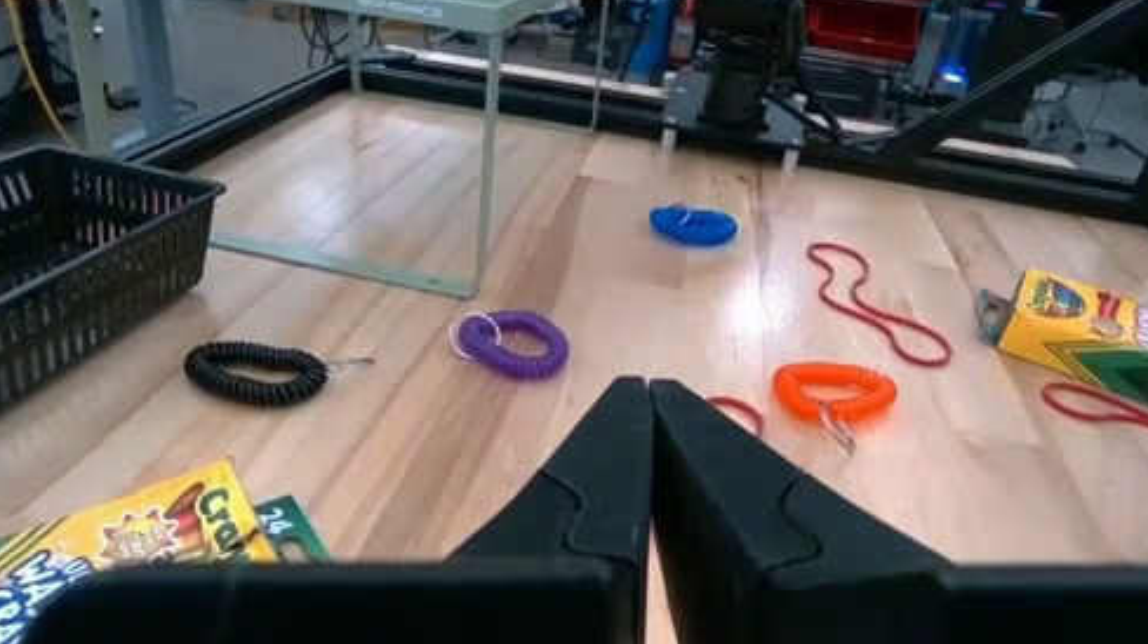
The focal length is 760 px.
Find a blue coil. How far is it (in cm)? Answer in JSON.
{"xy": [702, 229], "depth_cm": 51.2}
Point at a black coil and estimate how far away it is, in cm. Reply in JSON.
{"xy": [274, 396], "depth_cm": 31.7}
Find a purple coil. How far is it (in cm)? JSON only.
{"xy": [509, 363], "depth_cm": 35.9}
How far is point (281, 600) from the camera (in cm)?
3.5
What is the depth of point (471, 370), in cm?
35.7
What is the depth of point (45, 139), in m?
2.525
